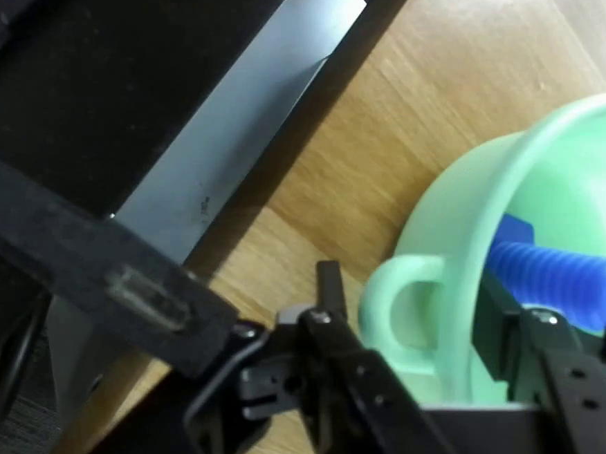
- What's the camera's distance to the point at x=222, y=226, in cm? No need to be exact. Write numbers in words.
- Nineteen centimetres.
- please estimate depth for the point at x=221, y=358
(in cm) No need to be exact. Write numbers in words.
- Eleven centimetres.
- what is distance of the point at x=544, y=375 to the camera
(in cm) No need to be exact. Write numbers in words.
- Ten centimetres.
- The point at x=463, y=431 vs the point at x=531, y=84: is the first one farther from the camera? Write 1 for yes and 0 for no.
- 0
